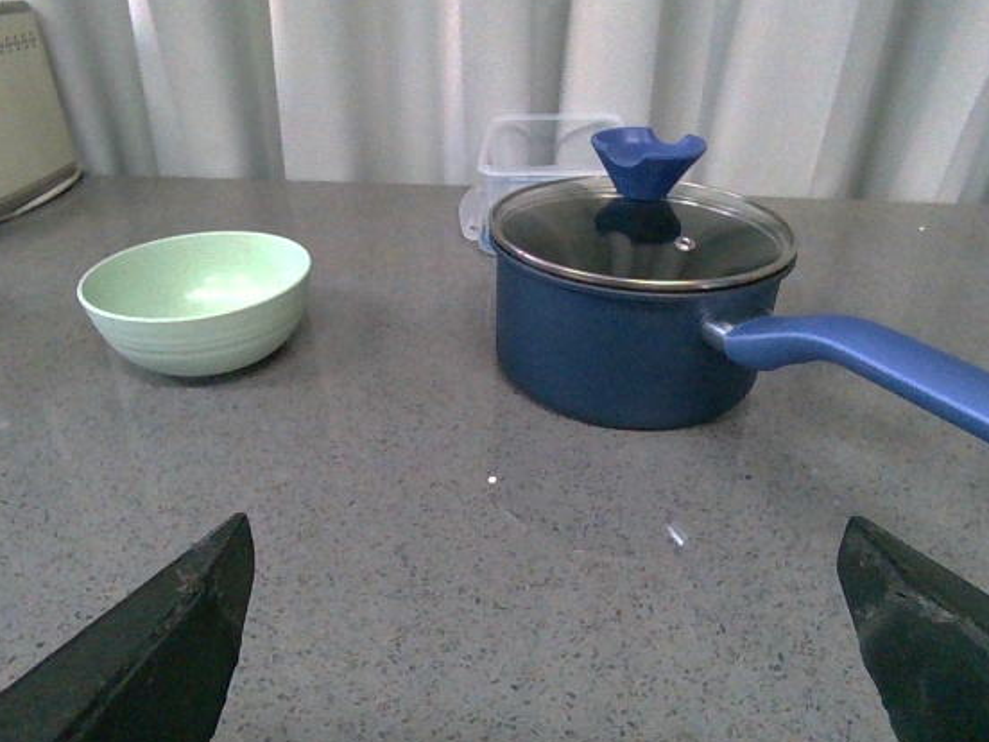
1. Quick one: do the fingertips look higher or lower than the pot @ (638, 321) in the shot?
lower
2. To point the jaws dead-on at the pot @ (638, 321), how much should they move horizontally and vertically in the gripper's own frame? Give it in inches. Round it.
right by 3 in / down by 3 in
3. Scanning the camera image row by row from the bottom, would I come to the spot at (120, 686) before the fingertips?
yes
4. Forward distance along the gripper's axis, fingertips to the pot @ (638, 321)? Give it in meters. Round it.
roughly 0.24 m
